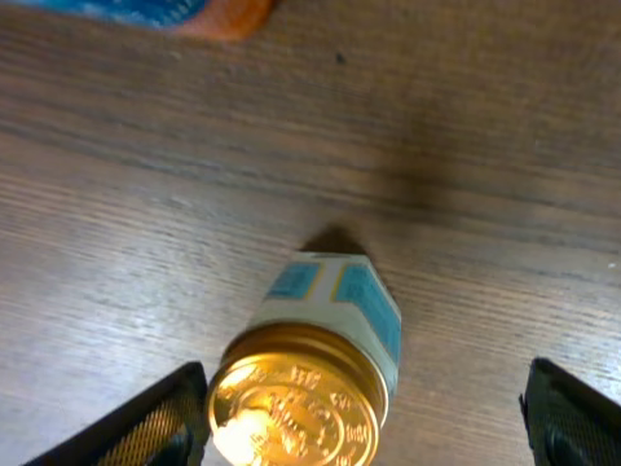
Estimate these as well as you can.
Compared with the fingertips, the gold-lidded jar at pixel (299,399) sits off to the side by 1.4cm left.
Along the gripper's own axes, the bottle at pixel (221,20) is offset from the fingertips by 3.3cm left, 7.4cm up and 3.6cm forward.
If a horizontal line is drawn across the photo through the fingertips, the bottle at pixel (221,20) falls above it.
